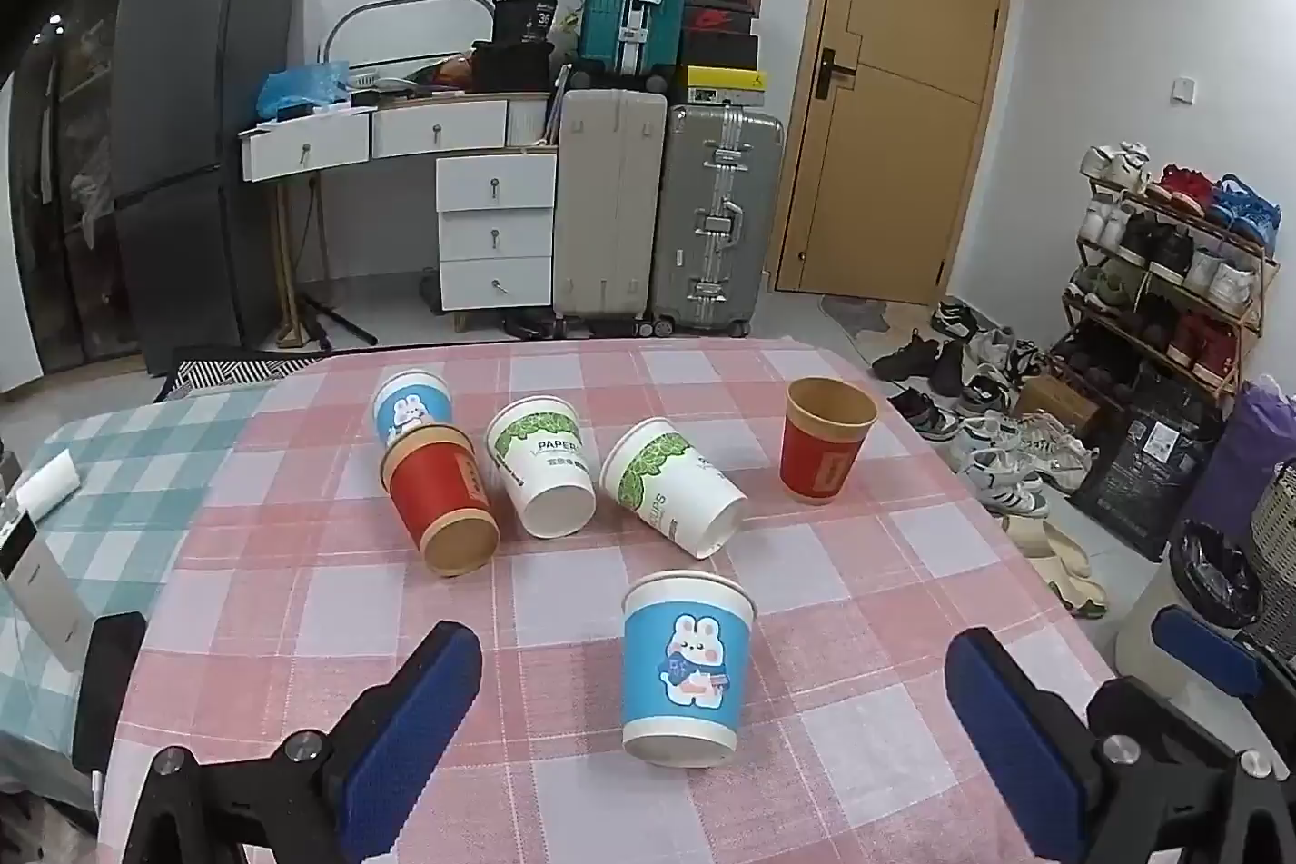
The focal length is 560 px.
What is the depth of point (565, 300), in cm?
162.5
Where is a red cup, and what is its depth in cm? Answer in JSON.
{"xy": [809, 434], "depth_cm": 41.0}
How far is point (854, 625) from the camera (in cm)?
35.3
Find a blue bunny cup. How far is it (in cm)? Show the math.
Pixel: (688, 623)
Edges: (623, 667), (748, 670)
Apparent size = sqrt((748 - 623)^2 + (670 - 667)^2) = 125 px
Real size: about 6.0 cm
Distance from the camera = focal length * real size / apparent size = 560 * 6.0 / 125 = 26.9 cm
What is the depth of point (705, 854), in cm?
22.2
